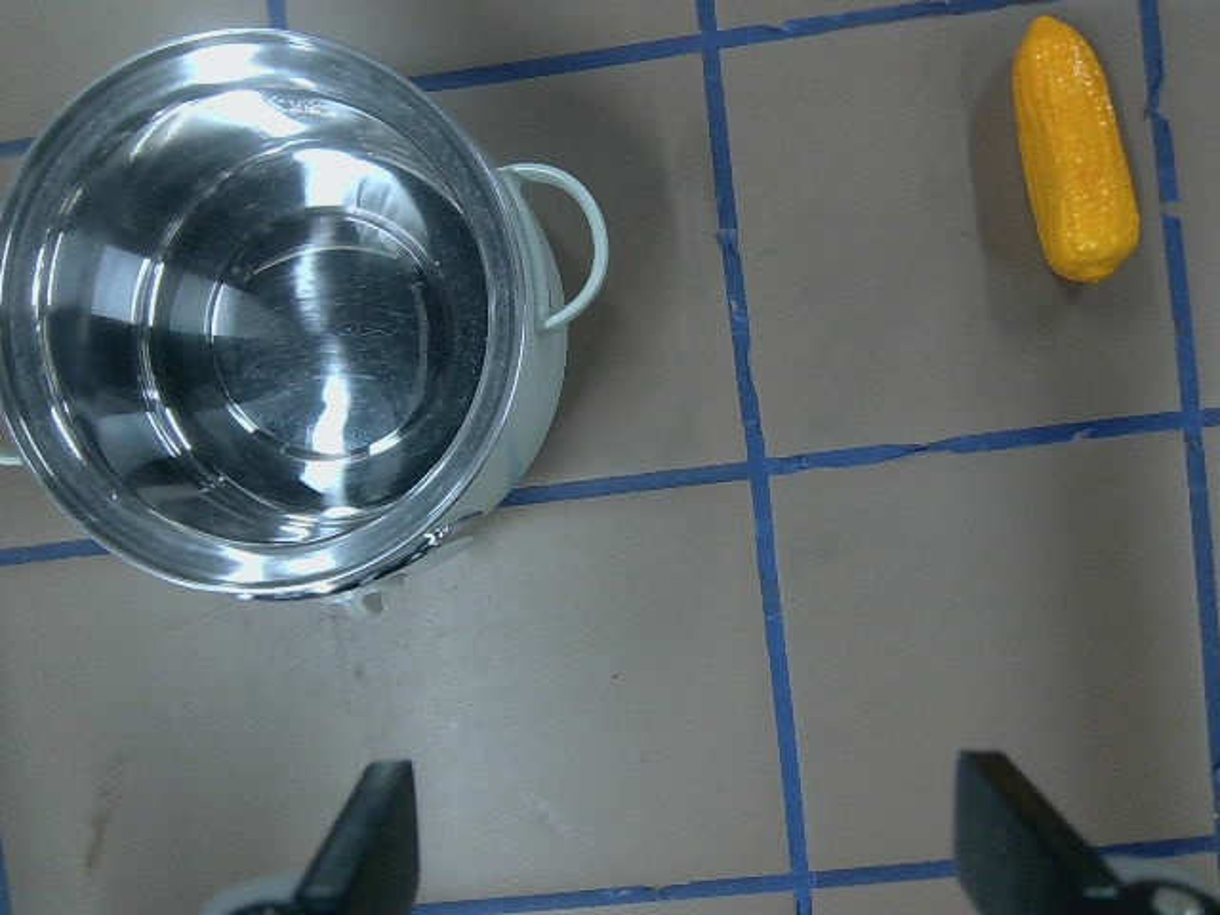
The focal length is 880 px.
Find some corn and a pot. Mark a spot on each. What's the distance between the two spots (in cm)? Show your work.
Corn: at (1077, 180), depth ≈ 44.0 cm
Pot: at (286, 313), depth ≈ 47.3 cm
Gap in the image plane ≈ 41.3 cm
Depth gap = 47.3 - 44.0 = 3.3 cm
Straight-line distance = √(gap in the image plane² + depth gap²) = √(41.3² + 3.3²) = 41.4 cm
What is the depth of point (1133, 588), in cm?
48.6
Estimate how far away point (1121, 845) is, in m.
0.493
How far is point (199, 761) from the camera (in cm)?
52.5
